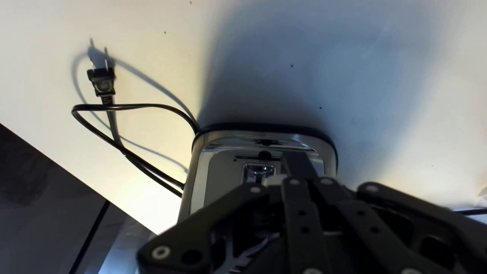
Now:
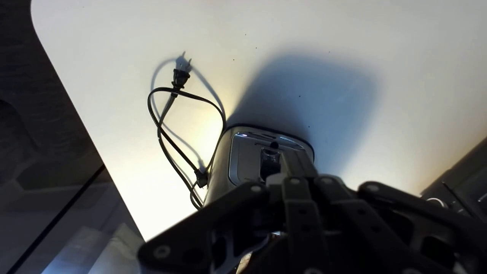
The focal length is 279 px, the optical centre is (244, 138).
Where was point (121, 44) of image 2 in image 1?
[9, 50]
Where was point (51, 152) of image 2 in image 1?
hidden
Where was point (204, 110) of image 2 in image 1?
[162, 113]
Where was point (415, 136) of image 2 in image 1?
out of view
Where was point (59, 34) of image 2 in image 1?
out of view
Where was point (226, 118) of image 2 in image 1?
[195, 117]
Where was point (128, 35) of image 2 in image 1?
[7, 34]
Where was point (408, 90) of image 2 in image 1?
out of view
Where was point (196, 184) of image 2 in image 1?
hidden
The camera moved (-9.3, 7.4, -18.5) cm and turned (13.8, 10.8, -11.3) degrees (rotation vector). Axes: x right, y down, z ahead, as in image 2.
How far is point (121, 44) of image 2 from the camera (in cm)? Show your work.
In image 1: (9, 50)
Lens distortion: small
Without the rotation = (9, 50) rotated by (-13.8, -10.8, 11.3) degrees = (-56, 56)
Parallax in x = -56 - 121 = -177 px
Pixels from centre = -56 - 244 = -300 px
Depth = (focal length × move right - pixels from centre × move ahead) / parallax = (279 × (-9.3) - (-300) × (-18.5)) / (-177) = (-2594.7 - 5550) / (-177) = -8144.7 / (-177) = 46.0 cm
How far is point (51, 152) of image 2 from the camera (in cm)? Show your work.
In image 1: hidden, so can't triangulate
Estimated depth ≈ 105.6 cm
